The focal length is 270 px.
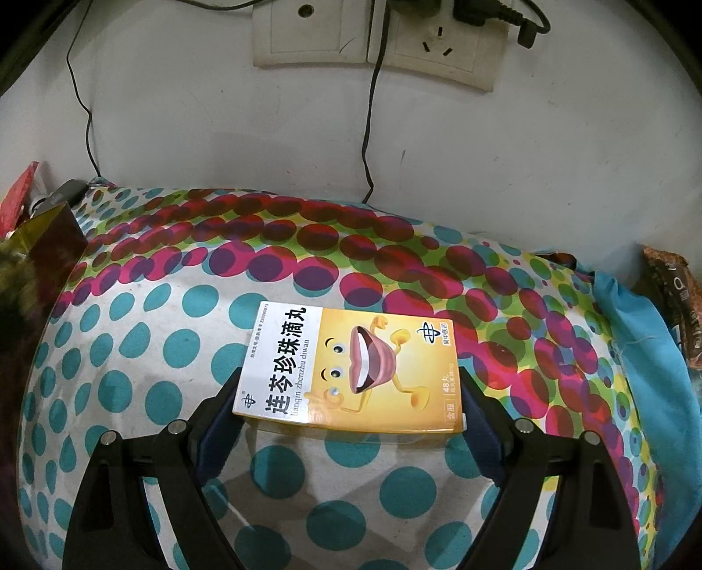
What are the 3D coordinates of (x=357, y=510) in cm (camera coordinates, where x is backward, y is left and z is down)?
(-8.6, -0.3, 8.9)

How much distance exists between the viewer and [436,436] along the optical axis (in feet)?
0.289

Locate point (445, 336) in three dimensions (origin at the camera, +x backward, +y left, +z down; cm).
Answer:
(-10.8, -4.0, 1.7)

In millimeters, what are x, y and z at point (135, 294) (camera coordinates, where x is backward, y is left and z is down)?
(-144, 152, -2)

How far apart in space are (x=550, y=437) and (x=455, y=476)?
0.053 m

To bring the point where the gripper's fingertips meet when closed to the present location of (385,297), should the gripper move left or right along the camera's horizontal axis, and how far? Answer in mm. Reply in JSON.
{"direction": "right", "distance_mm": 20}

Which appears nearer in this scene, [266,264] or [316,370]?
[316,370]

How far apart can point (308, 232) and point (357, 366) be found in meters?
0.123

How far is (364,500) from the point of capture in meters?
0.089

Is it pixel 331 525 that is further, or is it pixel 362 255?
pixel 362 255

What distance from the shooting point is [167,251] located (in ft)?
0.562

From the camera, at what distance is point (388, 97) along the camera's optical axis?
146 mm

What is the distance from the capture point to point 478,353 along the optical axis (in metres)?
0.137

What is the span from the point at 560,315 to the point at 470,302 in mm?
83

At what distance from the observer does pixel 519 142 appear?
141 millimetres

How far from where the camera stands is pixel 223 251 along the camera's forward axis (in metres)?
0.173

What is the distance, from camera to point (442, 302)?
0.518 ft

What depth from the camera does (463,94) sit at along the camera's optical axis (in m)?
0.130

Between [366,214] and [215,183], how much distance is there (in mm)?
160

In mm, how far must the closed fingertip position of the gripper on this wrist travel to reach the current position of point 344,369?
34

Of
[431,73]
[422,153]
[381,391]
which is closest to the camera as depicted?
[381,391]

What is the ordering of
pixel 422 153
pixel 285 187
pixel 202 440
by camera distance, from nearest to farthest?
1. pixel 202 440
2. pixel 422 153
3. pixel 285 187

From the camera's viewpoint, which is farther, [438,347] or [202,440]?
[438,347]

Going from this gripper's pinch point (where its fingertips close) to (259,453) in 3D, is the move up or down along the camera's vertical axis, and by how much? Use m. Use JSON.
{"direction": "down", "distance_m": 0.032}

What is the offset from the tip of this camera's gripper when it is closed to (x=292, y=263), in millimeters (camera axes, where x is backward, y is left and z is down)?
(-41, 39, -59)

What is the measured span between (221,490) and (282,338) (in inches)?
3.02

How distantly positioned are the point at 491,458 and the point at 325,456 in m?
0.068
